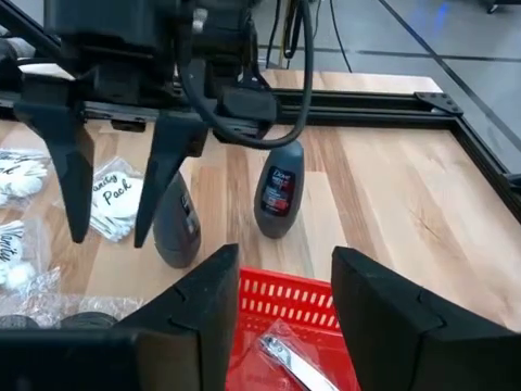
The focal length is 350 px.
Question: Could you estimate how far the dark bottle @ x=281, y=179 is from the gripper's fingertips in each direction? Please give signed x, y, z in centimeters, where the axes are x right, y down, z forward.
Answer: (1.6, -3.5, 22.2)

